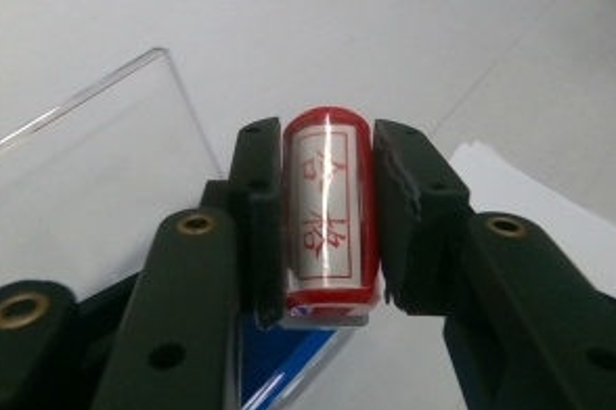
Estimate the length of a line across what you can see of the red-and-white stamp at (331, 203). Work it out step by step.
Physical size ≈ 5.1 cm
Opposite edges: (331, 107), (331, 323)
Apparent size = 323 - 107 = 216 px
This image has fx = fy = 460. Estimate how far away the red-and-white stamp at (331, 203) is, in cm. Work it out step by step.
Depth = focal length · physical size / apparent size = 460 · 5.1 / 216 = 10.9 cm
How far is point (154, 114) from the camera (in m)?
0.276
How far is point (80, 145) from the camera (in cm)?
26.2
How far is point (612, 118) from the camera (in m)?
0.296
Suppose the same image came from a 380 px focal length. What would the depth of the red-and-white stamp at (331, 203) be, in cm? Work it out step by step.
Depth = focal length · physical size / apparent size = 380 · 5.1 / 216 = 9.0 cm
